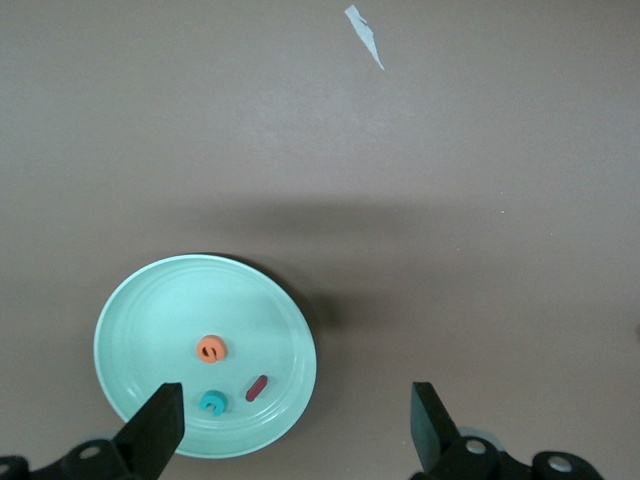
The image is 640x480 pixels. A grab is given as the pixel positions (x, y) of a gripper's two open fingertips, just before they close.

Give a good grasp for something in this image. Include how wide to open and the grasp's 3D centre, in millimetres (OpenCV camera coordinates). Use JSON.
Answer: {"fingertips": [[189, 333], [236, 360]], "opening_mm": 51, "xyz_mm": [-103, 97, 362]}

